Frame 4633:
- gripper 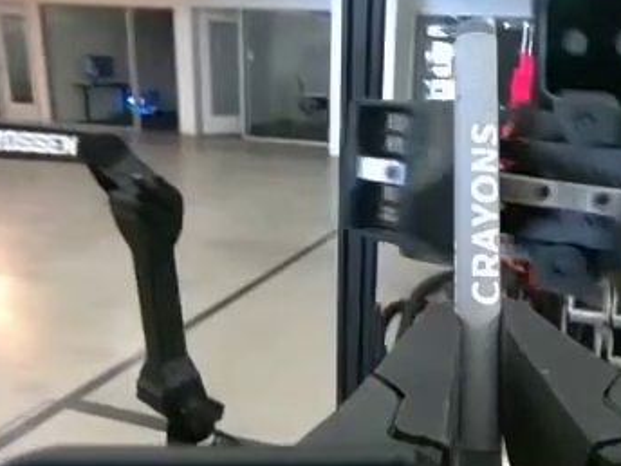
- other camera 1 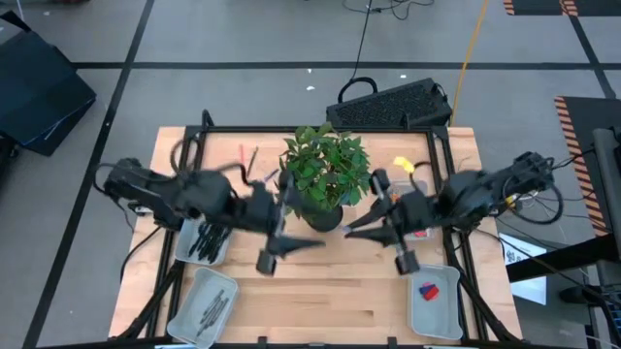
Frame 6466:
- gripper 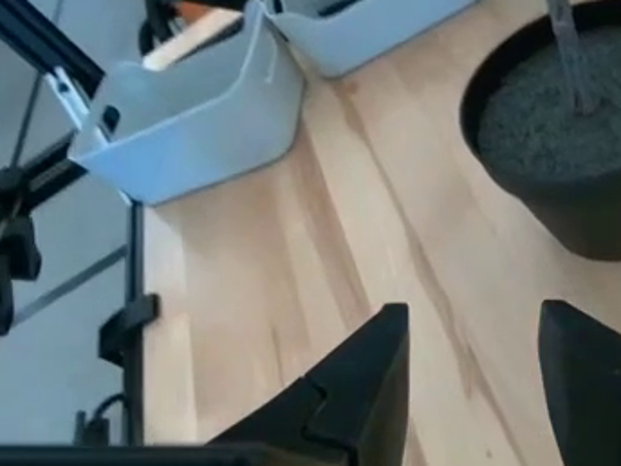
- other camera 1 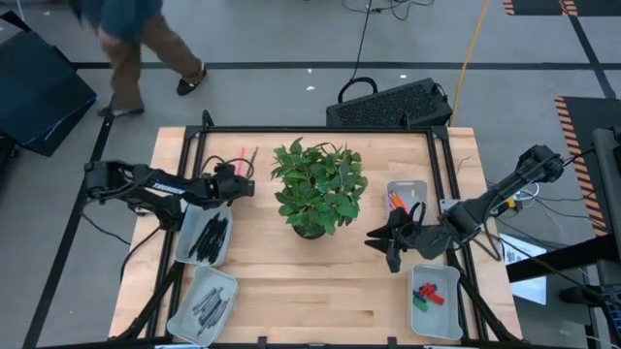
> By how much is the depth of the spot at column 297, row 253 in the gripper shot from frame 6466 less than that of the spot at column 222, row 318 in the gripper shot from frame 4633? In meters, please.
2.78 metres
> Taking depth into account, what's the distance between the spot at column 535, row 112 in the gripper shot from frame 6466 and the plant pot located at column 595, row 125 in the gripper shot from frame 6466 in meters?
0.03 metres
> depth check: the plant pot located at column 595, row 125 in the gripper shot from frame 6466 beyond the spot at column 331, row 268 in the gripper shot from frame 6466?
No
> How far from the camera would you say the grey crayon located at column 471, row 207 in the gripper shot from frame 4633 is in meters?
0.10 metres
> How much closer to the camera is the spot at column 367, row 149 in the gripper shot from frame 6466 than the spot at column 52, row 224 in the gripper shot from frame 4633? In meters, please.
4.36 metres
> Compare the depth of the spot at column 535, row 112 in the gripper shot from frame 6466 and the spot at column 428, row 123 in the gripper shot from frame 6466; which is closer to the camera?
The spot at column 535, row 112 in the gripper shot from frame 6466
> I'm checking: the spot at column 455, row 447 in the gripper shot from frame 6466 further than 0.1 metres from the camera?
Yes
